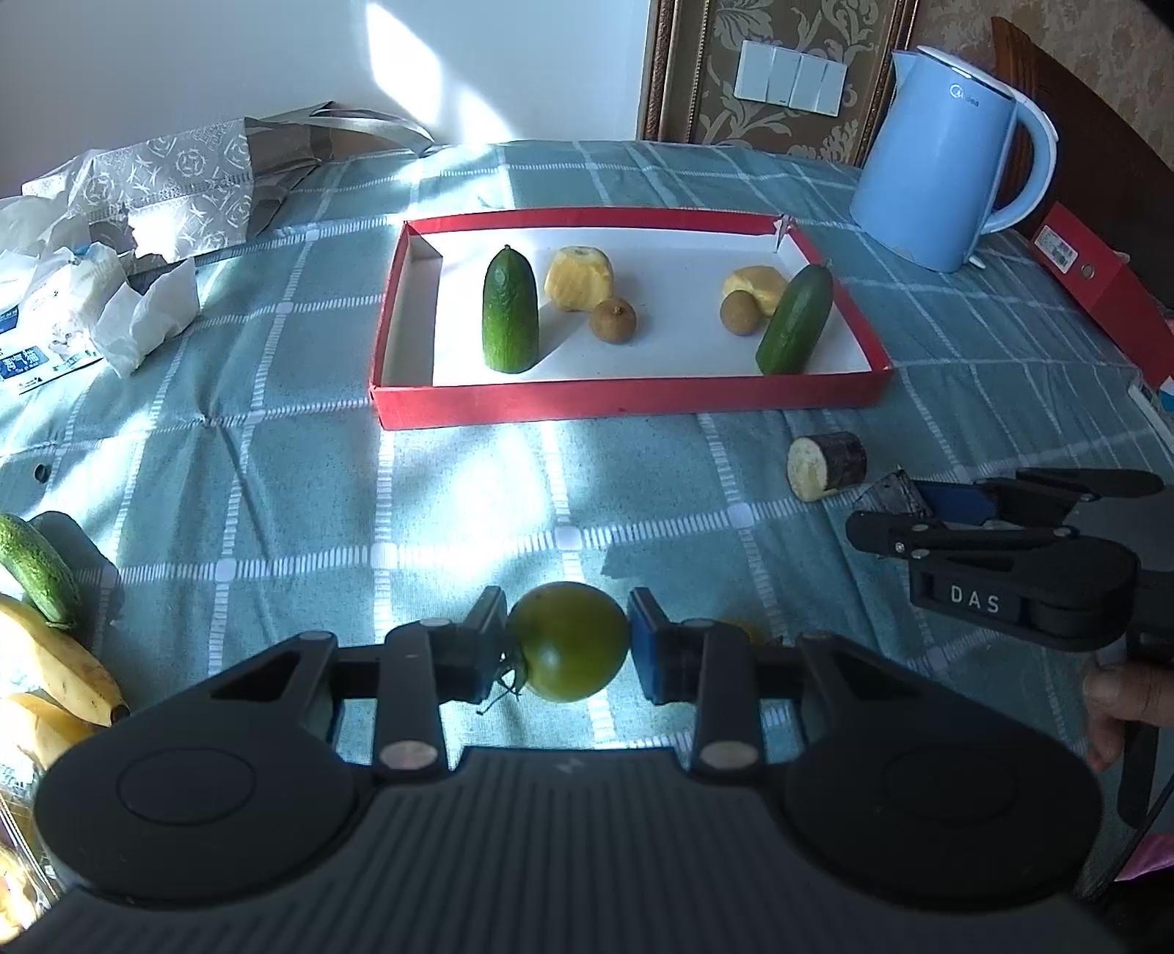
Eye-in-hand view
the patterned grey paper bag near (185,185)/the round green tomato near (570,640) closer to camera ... the round green tomato
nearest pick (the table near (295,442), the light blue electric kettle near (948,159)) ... the table
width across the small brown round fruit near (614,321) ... 28 mm
